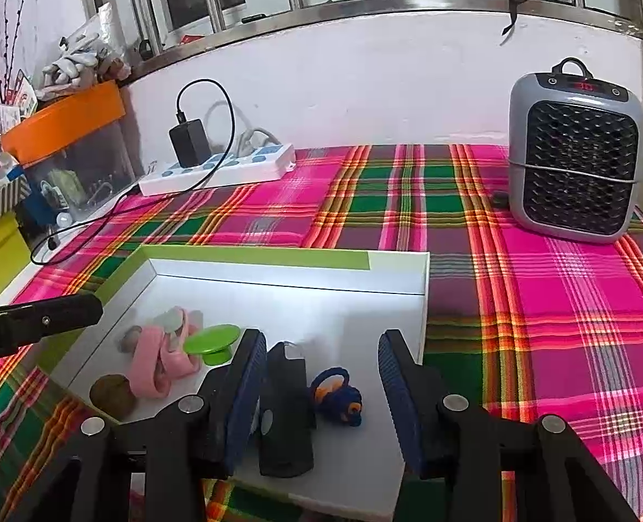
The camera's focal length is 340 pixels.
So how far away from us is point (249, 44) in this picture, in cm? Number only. 43.2
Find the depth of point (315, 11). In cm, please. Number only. 38.2
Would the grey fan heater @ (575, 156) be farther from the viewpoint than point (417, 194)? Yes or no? no
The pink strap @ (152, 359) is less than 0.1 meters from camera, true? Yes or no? no
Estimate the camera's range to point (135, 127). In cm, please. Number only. 56.9
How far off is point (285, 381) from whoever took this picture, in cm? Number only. 15.3
